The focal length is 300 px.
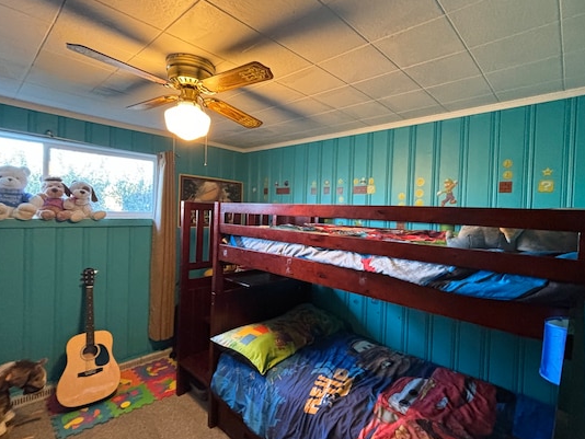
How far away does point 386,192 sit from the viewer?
2709mm

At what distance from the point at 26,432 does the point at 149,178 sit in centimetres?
229

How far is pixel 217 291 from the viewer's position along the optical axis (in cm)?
233

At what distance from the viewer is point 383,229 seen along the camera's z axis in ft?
7.58

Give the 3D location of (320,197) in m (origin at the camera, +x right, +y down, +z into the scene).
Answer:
(0.31, -0.24, 3.23)

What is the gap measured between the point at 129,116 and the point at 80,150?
58 cm

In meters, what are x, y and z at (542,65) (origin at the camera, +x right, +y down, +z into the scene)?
(1.34, -0.82, 1.52)

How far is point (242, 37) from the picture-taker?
1445 millimetres

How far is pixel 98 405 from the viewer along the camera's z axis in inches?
95.9

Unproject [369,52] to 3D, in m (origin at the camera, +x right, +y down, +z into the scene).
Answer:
(0.40, -0.87, 1.51)

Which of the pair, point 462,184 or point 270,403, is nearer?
point 270,403

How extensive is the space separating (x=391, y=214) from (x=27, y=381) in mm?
2787

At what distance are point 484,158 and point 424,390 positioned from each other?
1.69 m

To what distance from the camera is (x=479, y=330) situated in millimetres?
2117

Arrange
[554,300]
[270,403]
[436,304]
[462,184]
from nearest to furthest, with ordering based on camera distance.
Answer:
[554,300] → [436,304] → [270,403] → [462,184]

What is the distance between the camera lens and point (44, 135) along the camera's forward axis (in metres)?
2.61

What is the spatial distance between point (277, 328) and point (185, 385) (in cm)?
108

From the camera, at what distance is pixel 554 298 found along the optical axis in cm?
97

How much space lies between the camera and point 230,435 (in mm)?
2153

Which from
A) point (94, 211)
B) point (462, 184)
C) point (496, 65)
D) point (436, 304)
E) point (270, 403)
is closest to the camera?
point (436, 304)

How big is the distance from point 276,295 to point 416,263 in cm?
169

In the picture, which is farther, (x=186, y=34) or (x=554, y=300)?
(x=186, y=34)
